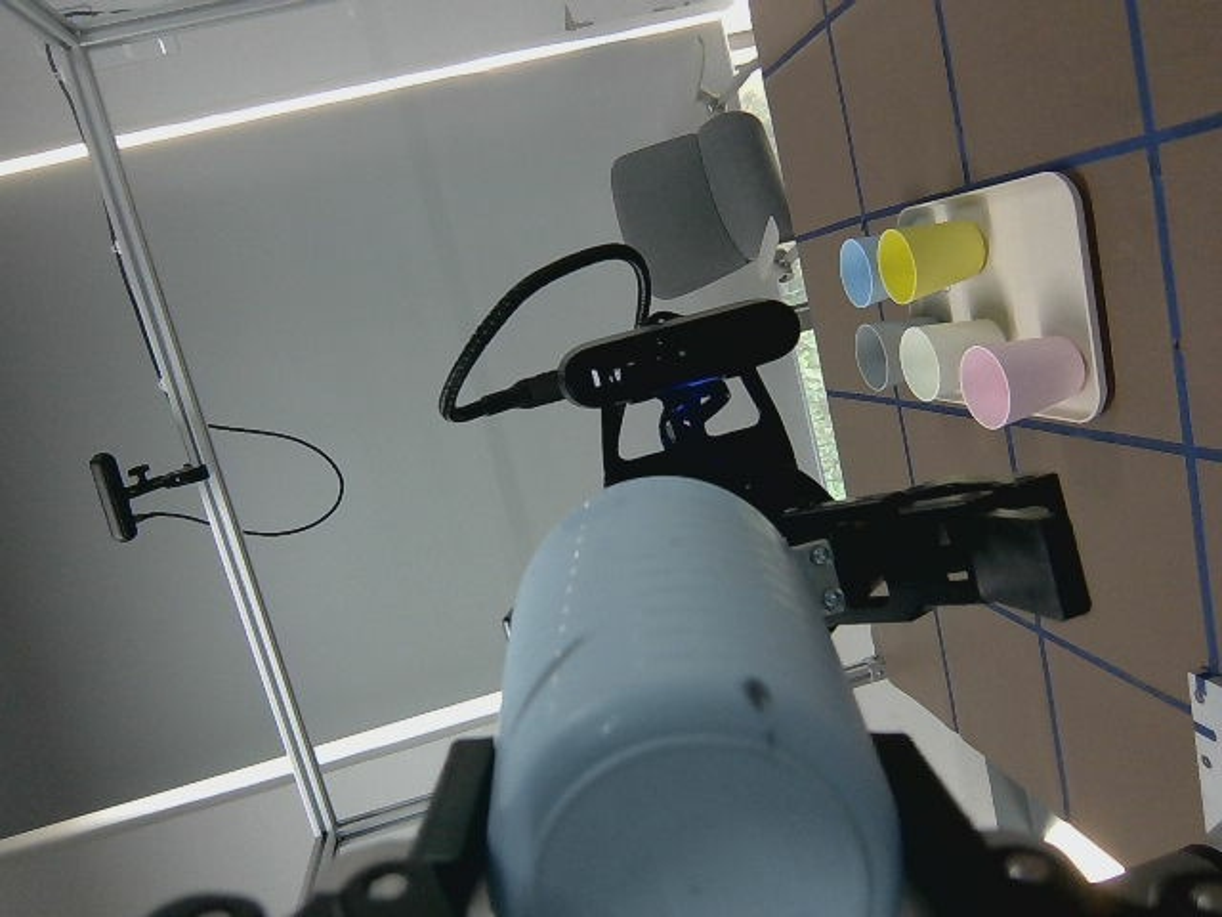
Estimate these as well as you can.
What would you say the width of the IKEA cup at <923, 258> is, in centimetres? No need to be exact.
6 centimetres.
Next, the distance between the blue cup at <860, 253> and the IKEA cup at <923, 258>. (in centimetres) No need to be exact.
10 centimetres.
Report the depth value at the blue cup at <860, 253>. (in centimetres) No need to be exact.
97 centimetres.
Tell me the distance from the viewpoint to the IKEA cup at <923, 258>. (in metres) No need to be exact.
0.87 metres.
